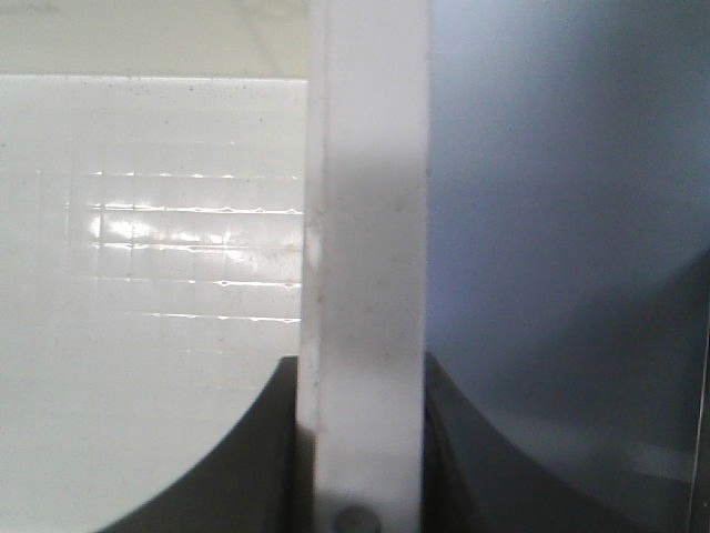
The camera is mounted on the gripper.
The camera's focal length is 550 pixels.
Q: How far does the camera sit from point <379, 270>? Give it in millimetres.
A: 85 millimetres
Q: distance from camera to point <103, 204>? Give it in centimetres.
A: 48.9 centimetres
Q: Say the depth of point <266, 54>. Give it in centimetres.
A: 44.7 centimetres
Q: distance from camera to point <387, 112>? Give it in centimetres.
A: 8.6 centimetres
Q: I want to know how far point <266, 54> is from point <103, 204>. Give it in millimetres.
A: 195 millimetres
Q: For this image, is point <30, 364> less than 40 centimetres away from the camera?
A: no
